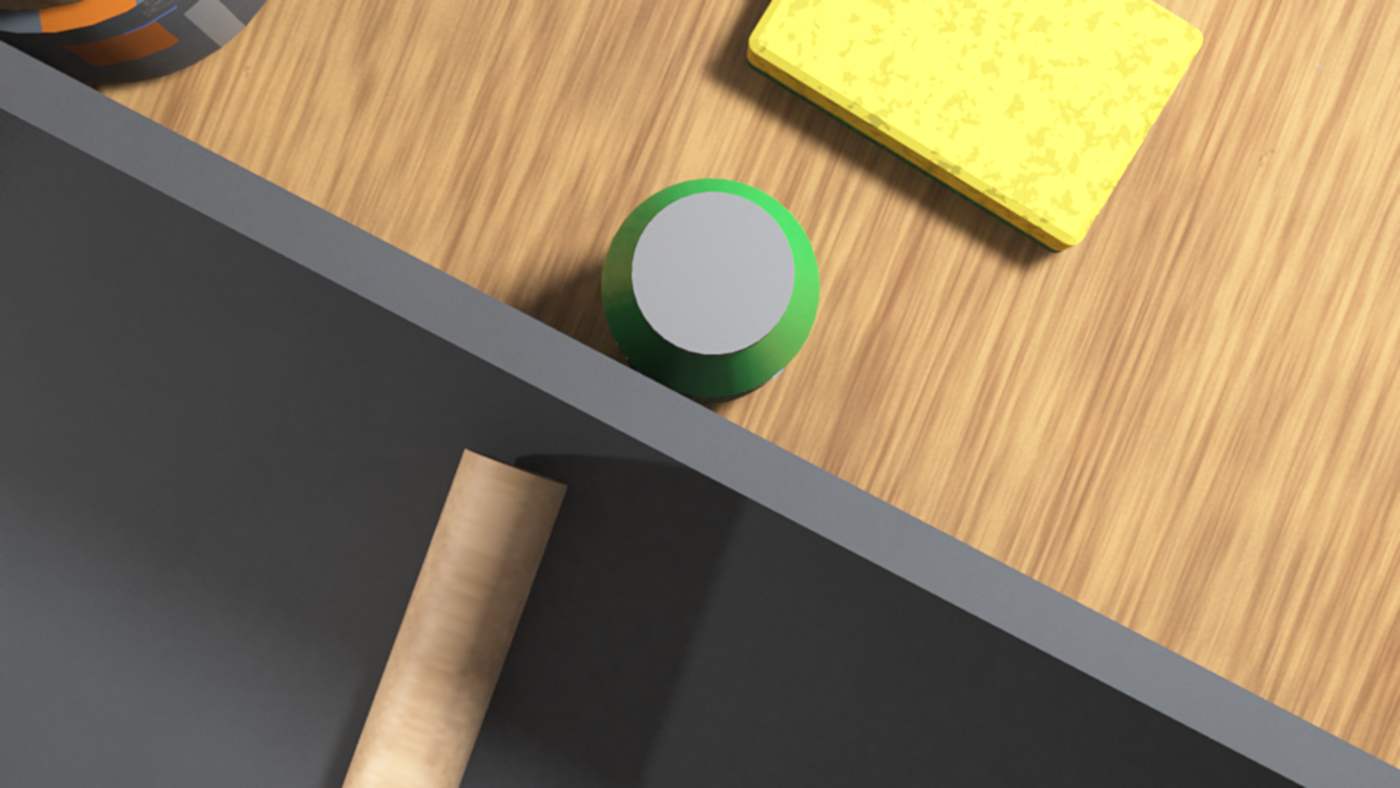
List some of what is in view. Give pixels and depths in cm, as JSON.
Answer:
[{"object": "sponge", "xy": [989, 92], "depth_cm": 55.9}]

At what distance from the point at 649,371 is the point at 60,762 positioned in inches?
7.38

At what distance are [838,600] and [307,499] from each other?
0.127m

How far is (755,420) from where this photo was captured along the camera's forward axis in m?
0.584

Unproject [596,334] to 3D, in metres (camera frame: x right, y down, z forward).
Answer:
(-0.024, -0.014, 0.585)

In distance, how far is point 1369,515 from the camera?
585mm

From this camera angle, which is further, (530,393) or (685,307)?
(530,393)

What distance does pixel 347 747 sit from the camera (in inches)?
22.79

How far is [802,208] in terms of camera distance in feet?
1.921

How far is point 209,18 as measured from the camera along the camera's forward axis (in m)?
0.552

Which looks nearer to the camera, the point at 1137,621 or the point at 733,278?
the point at 733,278

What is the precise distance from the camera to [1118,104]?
560 millimetres

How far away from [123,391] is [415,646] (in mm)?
95

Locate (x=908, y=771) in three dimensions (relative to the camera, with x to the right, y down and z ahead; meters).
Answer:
(0.049, 0.089, 0.580)

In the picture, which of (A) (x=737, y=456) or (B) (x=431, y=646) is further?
(B) (x=431, y=646)

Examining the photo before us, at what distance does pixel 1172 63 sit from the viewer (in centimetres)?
56.0

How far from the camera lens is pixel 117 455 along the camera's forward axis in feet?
1.903

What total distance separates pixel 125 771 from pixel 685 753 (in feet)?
0.430
